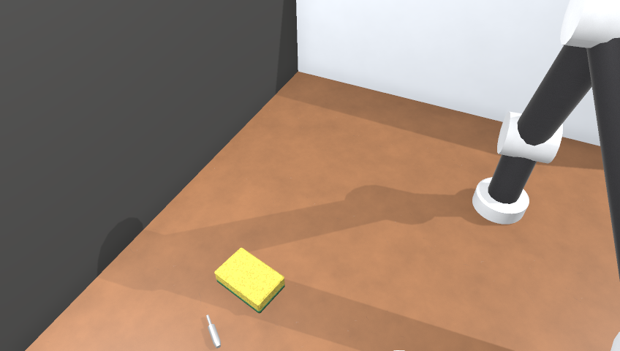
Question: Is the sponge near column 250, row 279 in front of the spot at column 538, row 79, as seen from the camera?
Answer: yes

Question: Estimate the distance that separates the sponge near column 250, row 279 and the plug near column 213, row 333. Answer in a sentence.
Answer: It comes to 8.6 cm.

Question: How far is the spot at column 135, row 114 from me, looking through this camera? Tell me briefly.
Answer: 61.8 cm, roughly.

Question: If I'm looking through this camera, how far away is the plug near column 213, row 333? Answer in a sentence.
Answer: Its depth is about 57.1 cm.

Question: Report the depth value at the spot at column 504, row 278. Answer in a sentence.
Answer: The camera is 64.1 cm from the spot at column 504, row 278.

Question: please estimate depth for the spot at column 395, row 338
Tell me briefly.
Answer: Estimated at 57.4 cm.

